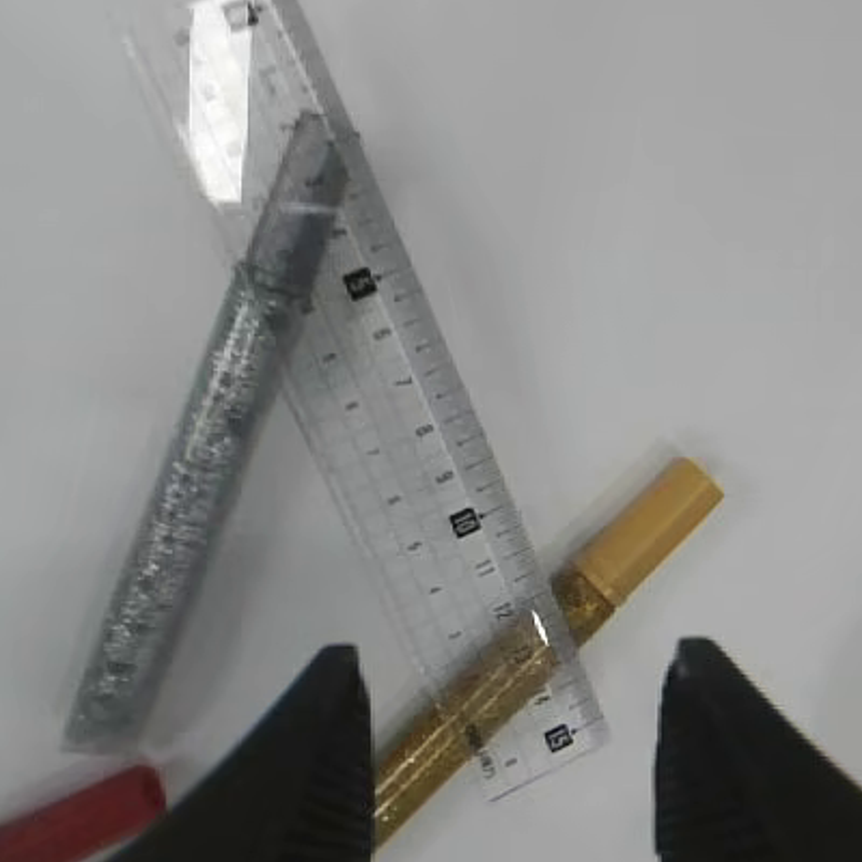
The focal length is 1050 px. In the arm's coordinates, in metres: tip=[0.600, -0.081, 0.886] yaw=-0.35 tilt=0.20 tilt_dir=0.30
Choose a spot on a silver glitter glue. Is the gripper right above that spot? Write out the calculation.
Silver glitter glue: pixel (238, 378)
Where the gripper would land: (426, 441)
Offset right in the image ≈ -0.035 m
Offset up in the image ≈ 0.014 m
Image right, in the arm's axes = (cos(yaw), sin(yaw)) = (cos(-0.35), sin(-0.35)) = (0.939, -0.343)
Image up, in the arm's axes = (-sin(yaw), cos(yaw)) = (0.343, 0.939)
Move = offset right · image right + offset up · image up = -0.035 · (0.939, -0.343) + 0.014 · (0.343, 0.939) = (-0.028, 0.025) m
Target = tip + move = (0.600, -0.081) + (-0.028, 0.025) = (0.572, -0.056) m
Length of the move = √((-0.028)² + 0.025²) = 0.038 m
Lined up (within 0.02 m)? 0.038 ≥ 0.02, so no
